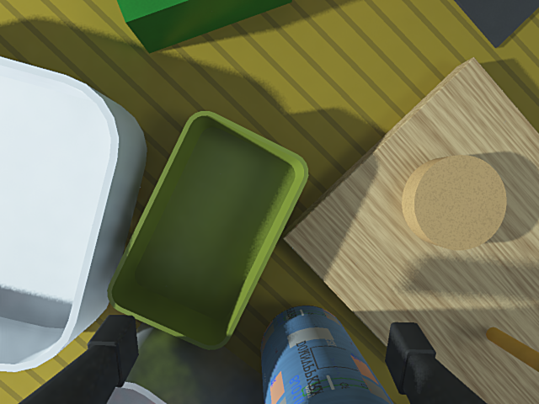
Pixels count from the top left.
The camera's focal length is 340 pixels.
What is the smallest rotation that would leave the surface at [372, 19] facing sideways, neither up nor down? 90 deg.
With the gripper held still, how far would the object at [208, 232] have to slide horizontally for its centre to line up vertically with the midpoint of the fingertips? 4.1 centimeters.
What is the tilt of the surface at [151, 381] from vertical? 0 deg.
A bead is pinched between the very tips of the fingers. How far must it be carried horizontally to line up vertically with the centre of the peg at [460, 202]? 11.6 centimeters.
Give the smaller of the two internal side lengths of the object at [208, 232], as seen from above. 6.1 centimeters.
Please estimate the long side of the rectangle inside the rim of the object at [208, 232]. 10.3 centimeters.
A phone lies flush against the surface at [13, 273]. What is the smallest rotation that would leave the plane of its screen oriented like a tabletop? 0 deg.
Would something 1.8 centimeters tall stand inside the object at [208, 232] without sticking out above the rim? Yes.
